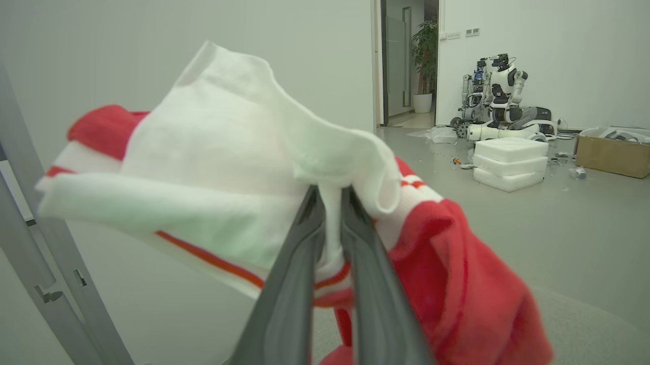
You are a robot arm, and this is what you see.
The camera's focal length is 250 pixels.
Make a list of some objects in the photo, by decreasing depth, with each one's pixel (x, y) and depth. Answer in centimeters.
clear plastic bag: [447, 135]; 342.1 cm
white humanoid robot: [503, 87]; 276.4 cm
clear plastic bag: [579, 173]; 191.3 cm
white foam block: [539, 163]; 184.6 cm
white foam block: [512, 183]; 179.8 cm
white foam block: [510, 149]; 176.8 cm

